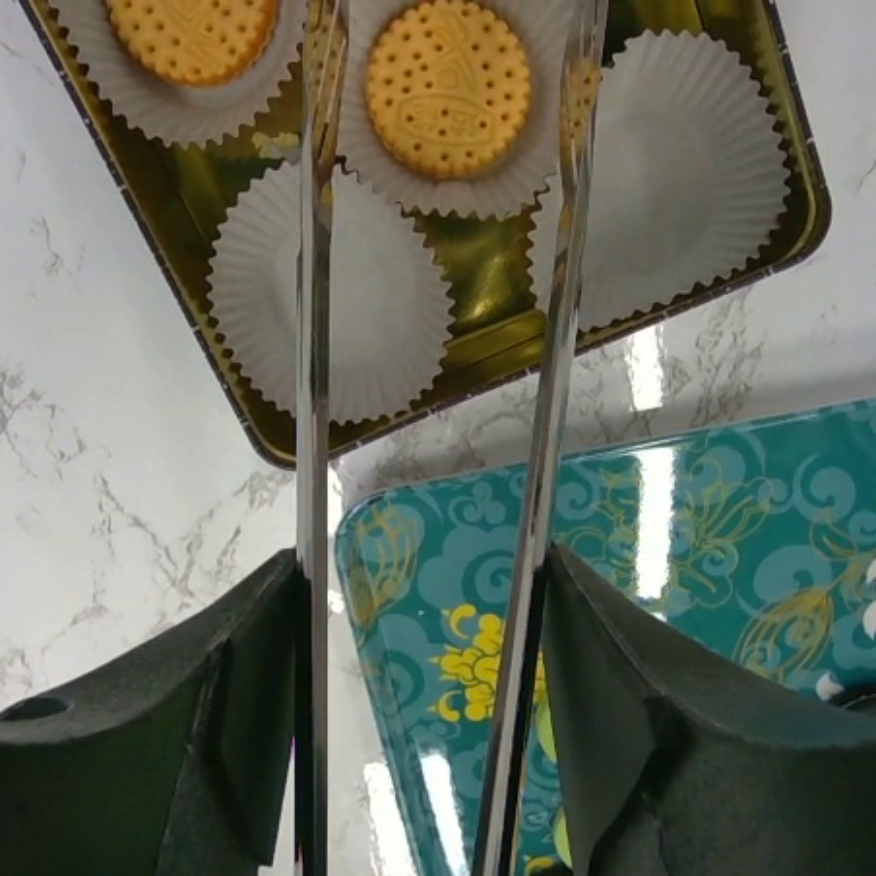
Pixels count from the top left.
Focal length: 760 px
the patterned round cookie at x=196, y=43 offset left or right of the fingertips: 6.4cm to the left
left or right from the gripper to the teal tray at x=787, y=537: right
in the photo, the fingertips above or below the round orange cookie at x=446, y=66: below
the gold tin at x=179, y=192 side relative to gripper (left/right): left
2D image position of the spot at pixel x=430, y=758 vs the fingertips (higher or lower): lower
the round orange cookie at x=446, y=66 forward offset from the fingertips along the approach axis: 14.4cm
